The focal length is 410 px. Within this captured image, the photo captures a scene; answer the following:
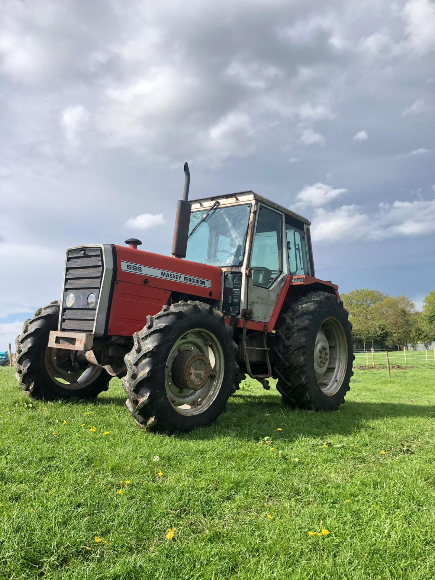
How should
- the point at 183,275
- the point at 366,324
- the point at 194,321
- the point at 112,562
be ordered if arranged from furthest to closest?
the point at 366,324 → the point at 183,275 → the point at 194,321 → the point at 112,562

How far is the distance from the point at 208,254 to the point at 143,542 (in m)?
4.29

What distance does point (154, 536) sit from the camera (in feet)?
7.91

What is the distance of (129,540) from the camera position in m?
2.34

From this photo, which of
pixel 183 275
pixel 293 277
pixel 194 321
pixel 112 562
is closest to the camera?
pixel 112 562

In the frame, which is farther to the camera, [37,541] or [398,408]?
[398,408]

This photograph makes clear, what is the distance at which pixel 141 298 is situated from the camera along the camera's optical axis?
4.92 m

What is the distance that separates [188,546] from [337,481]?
150 cm

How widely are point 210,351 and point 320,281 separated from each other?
285cm

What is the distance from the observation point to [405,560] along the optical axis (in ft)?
7.66

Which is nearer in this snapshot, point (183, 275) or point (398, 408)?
point (183, 275)

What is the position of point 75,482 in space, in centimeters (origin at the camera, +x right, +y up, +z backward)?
(-100, -136, -292)

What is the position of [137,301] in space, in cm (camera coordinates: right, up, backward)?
(-94, -13, -491)

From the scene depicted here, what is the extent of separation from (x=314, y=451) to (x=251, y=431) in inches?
30.3

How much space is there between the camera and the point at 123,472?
10.4 feet

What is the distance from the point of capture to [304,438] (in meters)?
4.39

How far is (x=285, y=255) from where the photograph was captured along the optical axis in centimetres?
654

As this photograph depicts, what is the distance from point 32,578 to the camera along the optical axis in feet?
6.65

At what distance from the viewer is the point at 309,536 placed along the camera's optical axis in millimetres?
2510

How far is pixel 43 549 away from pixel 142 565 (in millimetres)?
543

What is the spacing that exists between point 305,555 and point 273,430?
2.39 metres

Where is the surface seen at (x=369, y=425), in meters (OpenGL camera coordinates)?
(1.89, -1.68, -5.15)
